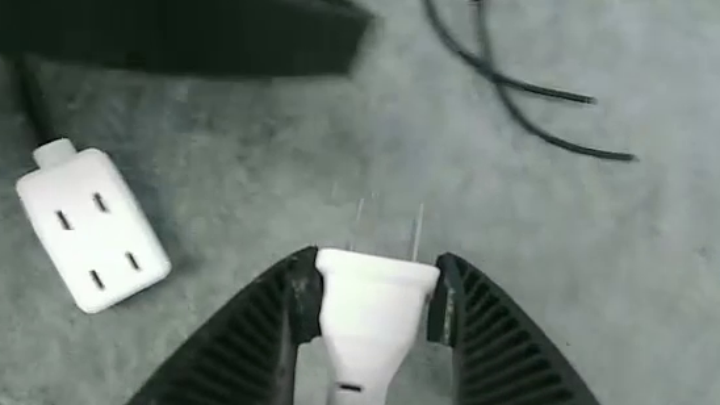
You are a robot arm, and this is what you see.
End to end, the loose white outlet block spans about 57 mm.
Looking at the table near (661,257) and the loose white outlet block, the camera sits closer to the loose white outlet block.
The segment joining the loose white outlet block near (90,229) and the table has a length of 266 mm.
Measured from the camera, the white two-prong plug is 119 mm away.
